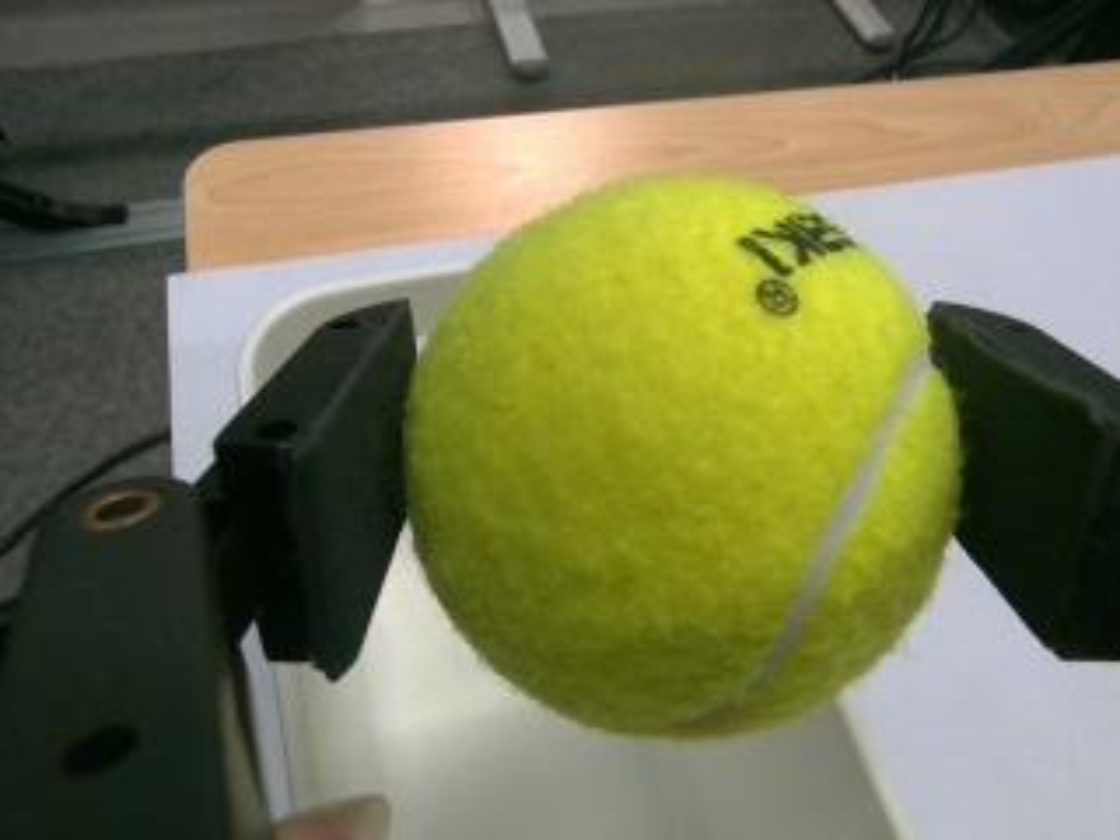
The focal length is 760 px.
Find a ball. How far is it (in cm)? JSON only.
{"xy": [673, 449], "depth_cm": 7.6}
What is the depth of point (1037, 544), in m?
0.08
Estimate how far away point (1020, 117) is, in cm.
44.9
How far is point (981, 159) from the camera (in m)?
0.42
